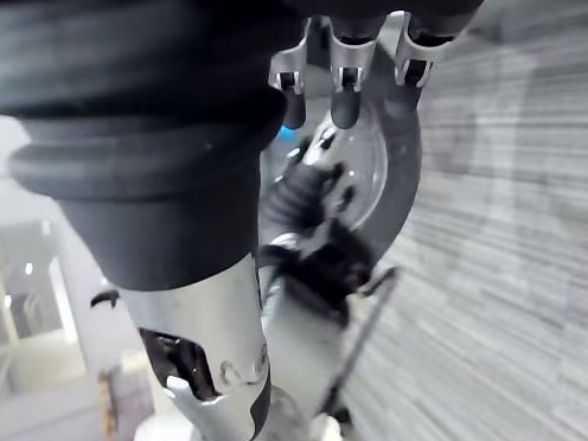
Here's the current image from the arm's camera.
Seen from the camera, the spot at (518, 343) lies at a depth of 771 millimeters.
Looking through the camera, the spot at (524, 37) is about 629 millimeters away.
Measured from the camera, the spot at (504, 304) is 783 millimeters away.
